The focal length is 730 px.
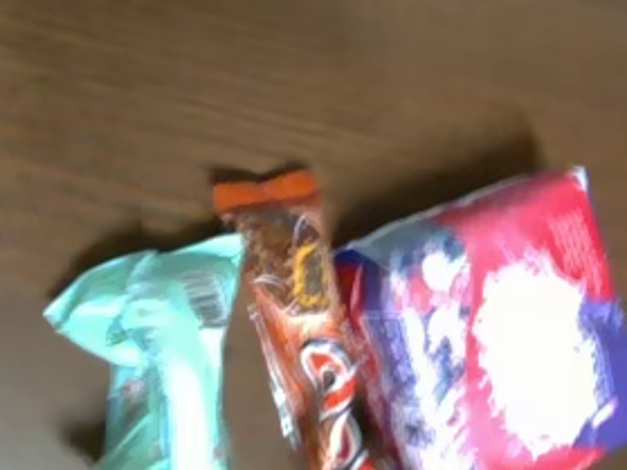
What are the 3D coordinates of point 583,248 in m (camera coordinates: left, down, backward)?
(-0.120, 0.006, -0.331)

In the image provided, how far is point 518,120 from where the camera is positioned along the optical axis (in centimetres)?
39.0

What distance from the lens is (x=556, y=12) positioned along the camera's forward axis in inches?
15.87

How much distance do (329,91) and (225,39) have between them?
0.055 m

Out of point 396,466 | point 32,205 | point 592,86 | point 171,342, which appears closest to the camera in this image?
point 171,342

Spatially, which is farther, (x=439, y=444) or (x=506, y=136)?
(x=506, y=136)

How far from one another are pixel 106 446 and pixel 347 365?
10.1 cm

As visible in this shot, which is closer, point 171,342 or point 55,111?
point 171,342

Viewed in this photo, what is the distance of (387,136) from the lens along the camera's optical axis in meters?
0.357

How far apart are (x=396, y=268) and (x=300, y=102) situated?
0.095 meters

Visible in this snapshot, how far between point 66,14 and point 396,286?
0.573ft

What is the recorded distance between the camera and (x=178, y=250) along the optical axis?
0.312m

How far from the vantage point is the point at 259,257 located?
1.001 feet

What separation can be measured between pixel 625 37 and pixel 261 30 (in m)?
0.226

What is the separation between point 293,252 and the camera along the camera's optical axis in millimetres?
307

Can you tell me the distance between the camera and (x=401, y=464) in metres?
0.312

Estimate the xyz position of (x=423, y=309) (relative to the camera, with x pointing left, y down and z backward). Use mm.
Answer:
(-44, 30, -295)

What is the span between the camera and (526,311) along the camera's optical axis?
31.3 cm

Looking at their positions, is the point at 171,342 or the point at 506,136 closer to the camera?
the point at 171,342

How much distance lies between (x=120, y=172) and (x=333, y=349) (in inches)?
4.55

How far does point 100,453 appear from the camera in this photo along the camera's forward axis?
0.975 feet

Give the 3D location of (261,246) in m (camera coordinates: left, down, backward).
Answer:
(0.022, 0.005, -0.306)

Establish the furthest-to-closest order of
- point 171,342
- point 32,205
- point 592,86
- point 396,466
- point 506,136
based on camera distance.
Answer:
point 592,86 → point 506,136 → point 396,466 → point 32,205 → point 171,342
